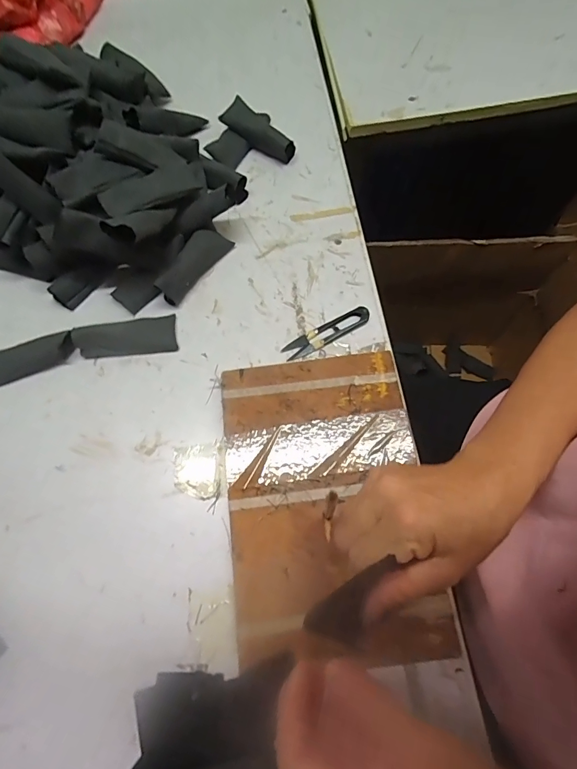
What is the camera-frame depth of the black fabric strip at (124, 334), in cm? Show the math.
Opposite edges: (72, 344), (176, 333)
Actual size across the line of sight ≈ 11.3 cm
Apparent size = √((176 - 72)² + (344 - 333)²) = 105 px
Focal length ≈ 410 px
Distance from the camera = focal length × actual size / apparent size = 410 × 11.3 / 105 = 44.1 cm
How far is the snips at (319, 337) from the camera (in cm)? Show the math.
Opposite edges: (280, 352), (368, 310)
Actual size across the line of sight ≈ 10.5 cm
Apparent size = √((368 - 280)² + (352 - 310)²) = 98 px
Distance from the camera = focal length × actual size / apparent size = 410 × 10.5 / 98 = 43.9 cm
